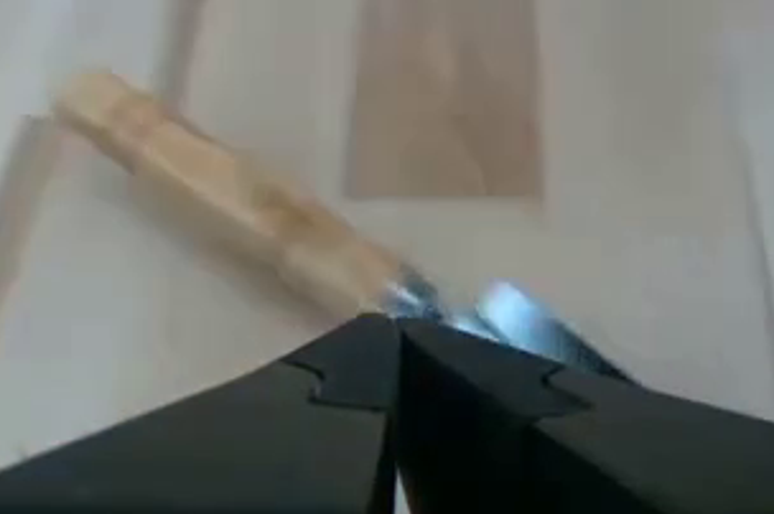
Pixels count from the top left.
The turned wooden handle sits 7 in from the camera.
